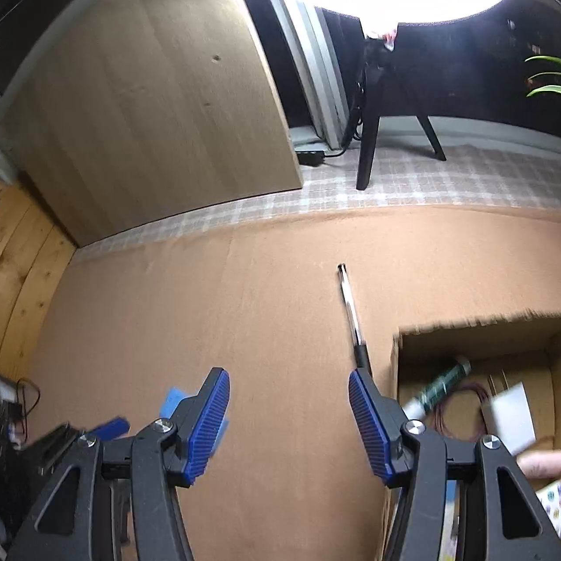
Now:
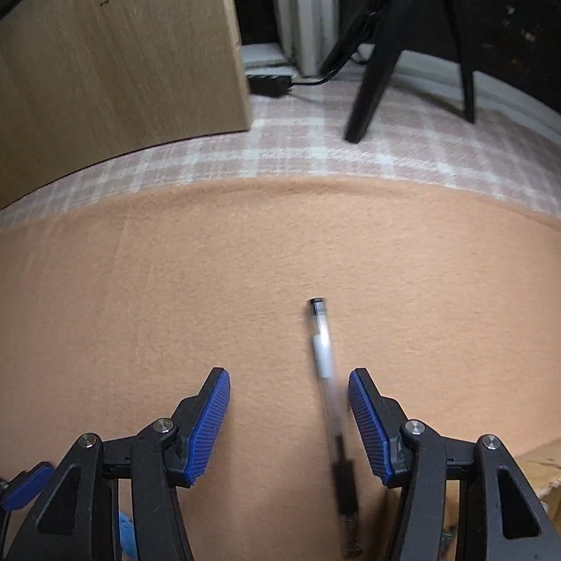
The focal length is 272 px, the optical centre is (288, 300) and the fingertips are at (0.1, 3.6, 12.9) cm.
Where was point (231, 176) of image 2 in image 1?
[294, 214]
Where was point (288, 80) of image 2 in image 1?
[322, 154]
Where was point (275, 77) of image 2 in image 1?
[313, 152]
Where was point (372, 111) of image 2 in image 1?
[370, 162]
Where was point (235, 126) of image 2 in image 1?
[294, 185]
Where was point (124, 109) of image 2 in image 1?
[223, 172]
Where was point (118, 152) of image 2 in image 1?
[218, 200]
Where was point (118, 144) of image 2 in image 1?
[218, 195]
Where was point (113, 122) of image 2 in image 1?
[215, 180]
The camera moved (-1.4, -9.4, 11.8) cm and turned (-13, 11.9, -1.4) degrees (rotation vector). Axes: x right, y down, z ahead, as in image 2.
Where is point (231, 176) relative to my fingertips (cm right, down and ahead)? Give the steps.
In image 1: (294, 214)
Lens distortion: too large to triangulate
Estimated depth ≈ 17.5 cm
Right of the camera ≈ -4.0 cm
Down from the camera ≈ -8.8 cm
Offset = (right, down, depth) - fingertips = (-4.0, -8.8, 17.5) - (0.1, 3.6, 12.9) = (-4.1, -12.4, 4.6) cm
Between the fingers? no
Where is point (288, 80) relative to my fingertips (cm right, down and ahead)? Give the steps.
In image 1: (322, 154)
Lens distortion: too large to triangulate
Estimated depth ≈ 19.4 cm
Right of the camera ≈ 0.0 cm
Down from the camera ≈ -20.8 cm
Offset = (right, down, depth) - fingertips = (0.0, -20.8, 19.4) - (0.1, 3.6, 12.9) = (-0.1, -24.4, 6.5) cm
Between the fingers? no
